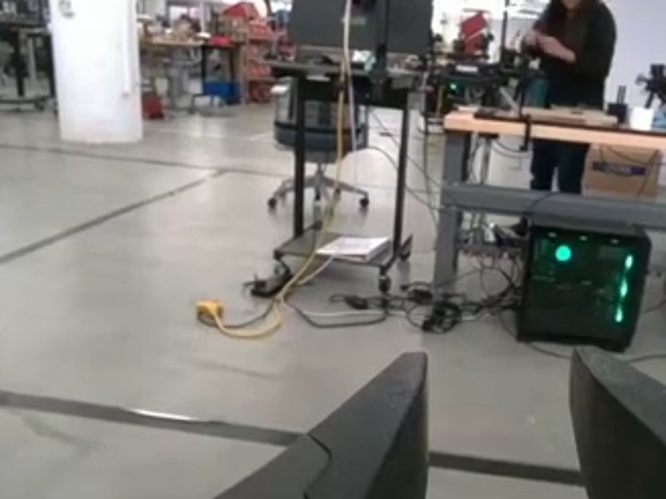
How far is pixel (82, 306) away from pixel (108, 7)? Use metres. 3.26
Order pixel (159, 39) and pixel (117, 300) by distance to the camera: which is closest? pixel (117, 300)
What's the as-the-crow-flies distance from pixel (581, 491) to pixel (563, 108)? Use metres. 1.78
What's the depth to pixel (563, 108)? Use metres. 2.83
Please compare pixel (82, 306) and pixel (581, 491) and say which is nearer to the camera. pixel (581, 491)
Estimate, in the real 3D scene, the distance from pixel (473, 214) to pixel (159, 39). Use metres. 4.17
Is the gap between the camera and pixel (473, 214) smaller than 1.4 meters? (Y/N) N
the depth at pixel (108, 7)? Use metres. 5.18
